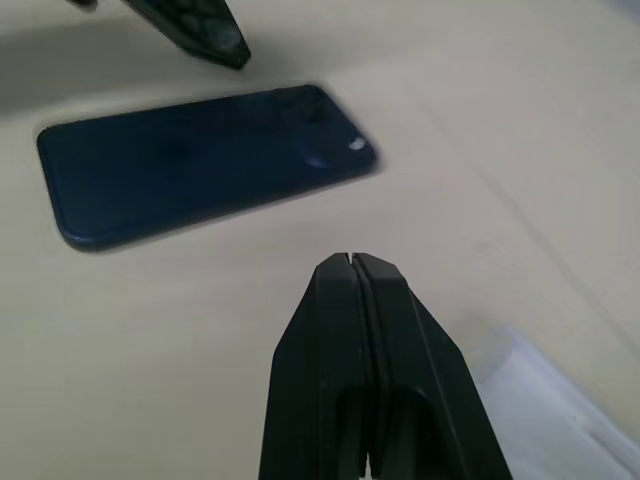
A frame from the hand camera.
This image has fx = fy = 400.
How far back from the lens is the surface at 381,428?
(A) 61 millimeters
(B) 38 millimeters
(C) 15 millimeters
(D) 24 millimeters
A
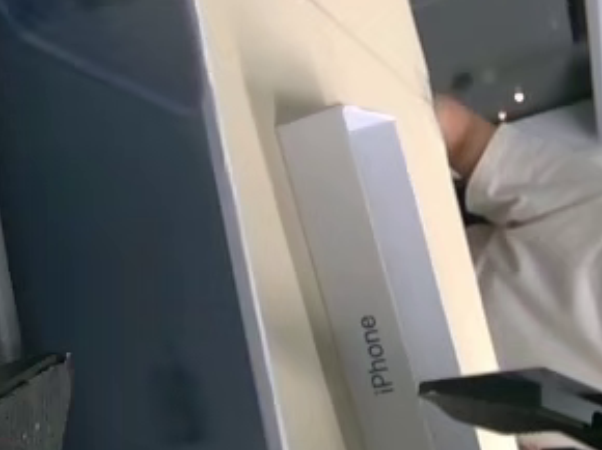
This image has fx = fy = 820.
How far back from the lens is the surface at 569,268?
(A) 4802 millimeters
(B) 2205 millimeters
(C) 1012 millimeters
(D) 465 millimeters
C
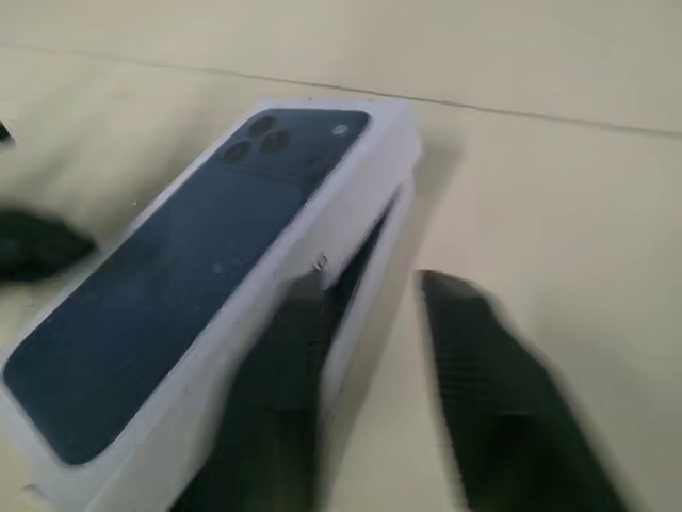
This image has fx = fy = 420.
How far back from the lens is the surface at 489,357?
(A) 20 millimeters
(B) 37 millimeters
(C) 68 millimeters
C
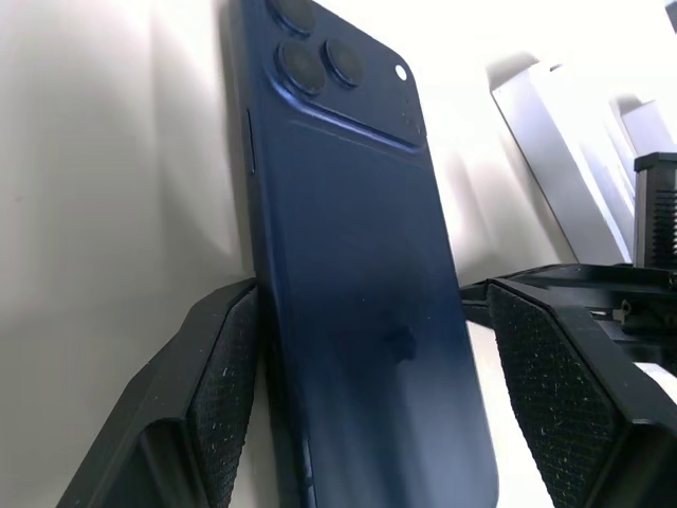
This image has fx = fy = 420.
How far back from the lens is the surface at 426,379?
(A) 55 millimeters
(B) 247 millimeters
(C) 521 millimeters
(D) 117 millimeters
D
